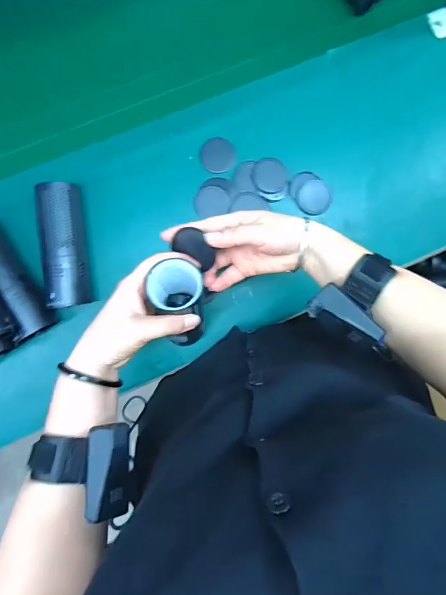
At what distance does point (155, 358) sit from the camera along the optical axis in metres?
0.54

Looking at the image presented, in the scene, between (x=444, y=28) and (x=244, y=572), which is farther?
(x=444, y=28)

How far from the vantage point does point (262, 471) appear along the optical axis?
0.643ft

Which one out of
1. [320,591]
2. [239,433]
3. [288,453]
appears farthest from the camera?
[239,433]

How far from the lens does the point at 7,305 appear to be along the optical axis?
477 mm

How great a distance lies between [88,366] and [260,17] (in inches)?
24.67

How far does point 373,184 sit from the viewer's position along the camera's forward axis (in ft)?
1.79

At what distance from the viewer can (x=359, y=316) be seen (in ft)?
1.09

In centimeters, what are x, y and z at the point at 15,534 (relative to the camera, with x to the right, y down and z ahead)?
(-16.1, 18.4, 31.4)

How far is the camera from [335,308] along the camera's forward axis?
335 mm

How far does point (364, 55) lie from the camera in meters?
0.55

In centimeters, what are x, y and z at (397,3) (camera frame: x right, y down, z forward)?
(27.4, -46.2, 52.8)

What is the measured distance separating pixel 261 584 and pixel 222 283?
26.4 centimetres

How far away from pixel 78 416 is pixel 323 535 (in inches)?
9.81

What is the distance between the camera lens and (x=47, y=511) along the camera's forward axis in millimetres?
318

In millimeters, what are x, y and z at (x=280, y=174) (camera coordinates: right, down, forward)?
(88, -187, 541)

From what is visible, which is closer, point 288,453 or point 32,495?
point 288,453

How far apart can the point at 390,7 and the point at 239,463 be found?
2.244 feet

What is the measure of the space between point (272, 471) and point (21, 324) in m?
0.41

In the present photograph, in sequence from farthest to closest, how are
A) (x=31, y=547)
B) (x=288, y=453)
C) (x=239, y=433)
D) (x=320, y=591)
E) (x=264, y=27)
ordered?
(x=264, y=27), (x=31, y=547), (x=239, y=433), (x=288, y=453), (x=320, y=591)

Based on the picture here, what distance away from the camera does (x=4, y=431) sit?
0.54 metres

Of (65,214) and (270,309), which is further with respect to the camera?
(270,309)

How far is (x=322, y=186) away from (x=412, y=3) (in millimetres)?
333
